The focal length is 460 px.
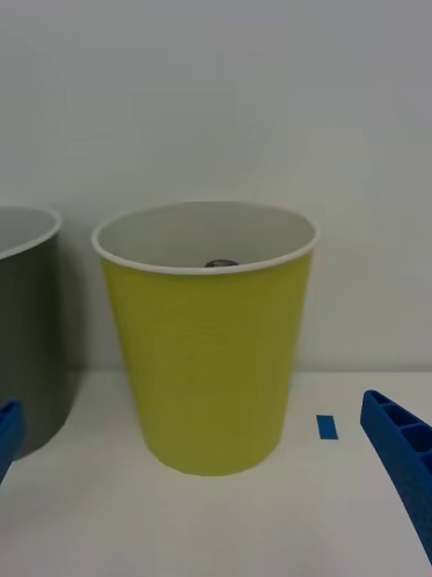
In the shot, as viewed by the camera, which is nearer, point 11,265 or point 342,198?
point 11,265

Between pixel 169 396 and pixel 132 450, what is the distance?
119mm

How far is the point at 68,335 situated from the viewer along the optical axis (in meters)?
0.592

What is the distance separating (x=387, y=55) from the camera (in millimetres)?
443

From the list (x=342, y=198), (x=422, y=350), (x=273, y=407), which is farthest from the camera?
(x=422, y=350)

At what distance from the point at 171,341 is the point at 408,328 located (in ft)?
1.147

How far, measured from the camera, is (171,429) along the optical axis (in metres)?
0.432

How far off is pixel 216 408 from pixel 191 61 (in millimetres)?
337

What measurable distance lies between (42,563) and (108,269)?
25.0 centimetres

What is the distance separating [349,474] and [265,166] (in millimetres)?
327

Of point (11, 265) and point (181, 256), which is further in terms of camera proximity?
point (181, 256)

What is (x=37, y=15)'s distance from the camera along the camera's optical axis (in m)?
0.427

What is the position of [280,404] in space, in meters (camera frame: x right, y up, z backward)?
(0.063, -0.113, -0.449)

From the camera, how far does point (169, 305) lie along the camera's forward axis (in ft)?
1.156

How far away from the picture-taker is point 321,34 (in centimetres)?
43.5

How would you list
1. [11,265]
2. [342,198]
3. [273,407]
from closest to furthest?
[11,265], [273,407], [342,198]

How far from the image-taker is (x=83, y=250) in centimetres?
53.7

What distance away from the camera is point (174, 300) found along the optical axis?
1.143 feet

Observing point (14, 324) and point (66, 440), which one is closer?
point (14, 324)

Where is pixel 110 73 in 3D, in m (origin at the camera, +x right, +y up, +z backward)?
(-0.107, 0.219, -0.451)

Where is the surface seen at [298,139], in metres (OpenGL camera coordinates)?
(0.086, 0.157, -0.479)

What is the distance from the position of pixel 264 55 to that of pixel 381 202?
20.2 centimetres

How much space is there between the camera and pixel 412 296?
0.562 m
